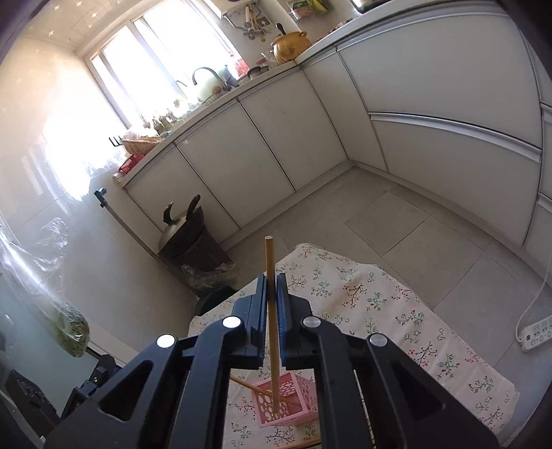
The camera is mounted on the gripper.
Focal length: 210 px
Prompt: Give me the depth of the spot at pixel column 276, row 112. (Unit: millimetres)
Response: 1029

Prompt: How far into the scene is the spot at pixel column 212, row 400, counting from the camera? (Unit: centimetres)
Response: 4.0

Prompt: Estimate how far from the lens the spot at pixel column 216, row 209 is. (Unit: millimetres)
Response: 1208

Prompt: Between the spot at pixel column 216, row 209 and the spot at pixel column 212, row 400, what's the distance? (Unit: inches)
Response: 48.0

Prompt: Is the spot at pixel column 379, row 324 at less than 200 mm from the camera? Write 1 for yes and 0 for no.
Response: 0

